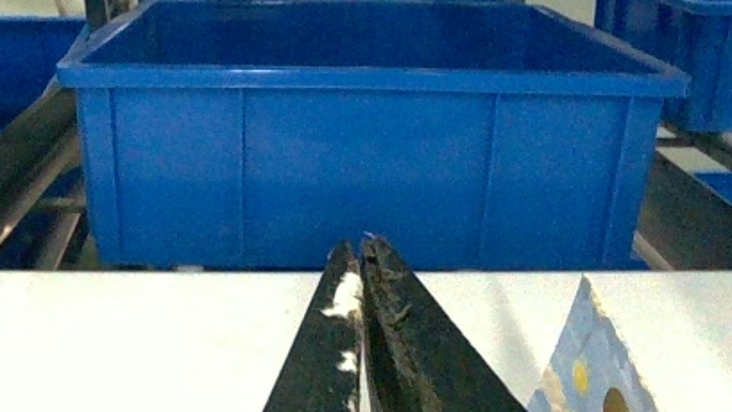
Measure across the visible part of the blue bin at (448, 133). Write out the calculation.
Real size ≈ 43.0 cm
Opposite edges: (81, 133), (654, 133)
Size in the image = 654 − 81 = 573 px
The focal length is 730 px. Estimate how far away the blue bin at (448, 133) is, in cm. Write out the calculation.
Distance = focal length × real size / size in the image = 730 × 43.0 / 573 = 54.8 cm
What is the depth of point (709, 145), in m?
0.929
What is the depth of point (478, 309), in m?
0.475
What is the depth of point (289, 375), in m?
0.072
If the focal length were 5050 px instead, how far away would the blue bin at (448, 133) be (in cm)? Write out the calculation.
Distance = focal length × real size / size in the image = 5050 × 43.0 / 573 = 379.0 cm
